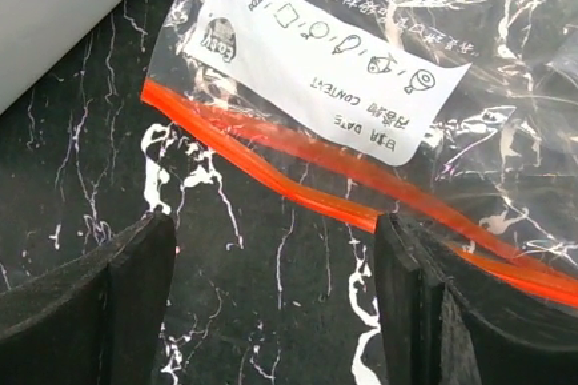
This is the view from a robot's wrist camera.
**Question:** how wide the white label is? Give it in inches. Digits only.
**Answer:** 1.9

